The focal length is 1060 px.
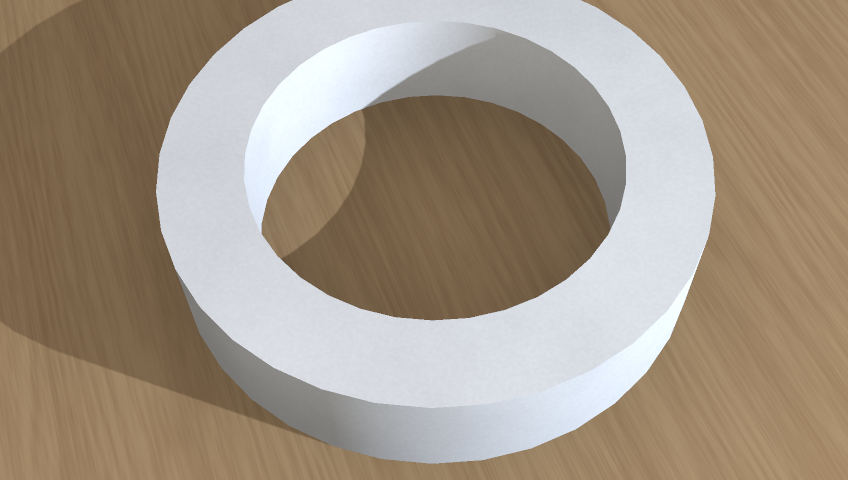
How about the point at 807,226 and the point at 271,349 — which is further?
the point at 807,226

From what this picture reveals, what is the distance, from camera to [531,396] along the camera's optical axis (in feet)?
0.596

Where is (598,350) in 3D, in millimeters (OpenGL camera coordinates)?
(31, -19, -185)

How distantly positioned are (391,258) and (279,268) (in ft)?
0.118

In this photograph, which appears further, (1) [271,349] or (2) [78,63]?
(2) [78,63]

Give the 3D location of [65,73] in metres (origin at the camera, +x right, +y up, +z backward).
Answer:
(-0.087, 0.041, -0.258)

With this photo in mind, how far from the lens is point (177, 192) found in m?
0.206

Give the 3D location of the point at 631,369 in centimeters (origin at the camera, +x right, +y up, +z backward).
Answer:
(3.9, -2.4, -19.8)

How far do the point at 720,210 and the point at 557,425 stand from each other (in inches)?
2.64

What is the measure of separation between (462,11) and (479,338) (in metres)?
0.083

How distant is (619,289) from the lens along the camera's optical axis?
19.2cm

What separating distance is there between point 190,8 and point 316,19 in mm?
53

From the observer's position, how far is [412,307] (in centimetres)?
21.9

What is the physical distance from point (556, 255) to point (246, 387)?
7.1 cm

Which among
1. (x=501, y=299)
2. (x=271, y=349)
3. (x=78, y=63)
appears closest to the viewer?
(x=271, y=349)

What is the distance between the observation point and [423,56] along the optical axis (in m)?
0.241

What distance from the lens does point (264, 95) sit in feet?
0.723

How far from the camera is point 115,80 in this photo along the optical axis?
0.841 feet

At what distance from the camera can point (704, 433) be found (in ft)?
0.663

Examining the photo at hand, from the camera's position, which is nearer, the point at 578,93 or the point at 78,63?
the point at 578,93

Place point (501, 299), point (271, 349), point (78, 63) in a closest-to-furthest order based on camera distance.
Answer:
point (271, 349) < point (501, 299) < point (78, 63)

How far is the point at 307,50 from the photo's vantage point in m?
0.228
